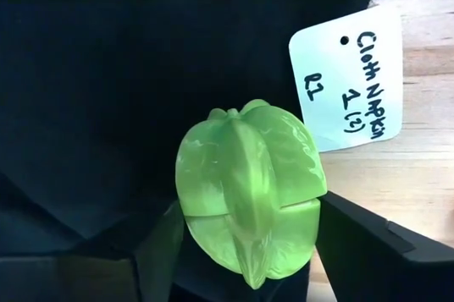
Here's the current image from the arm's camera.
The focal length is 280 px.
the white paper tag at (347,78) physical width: 0.04 m
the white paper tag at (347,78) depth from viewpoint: 0.10 m
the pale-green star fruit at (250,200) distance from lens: 0.08 m
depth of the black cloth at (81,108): 0.11 m
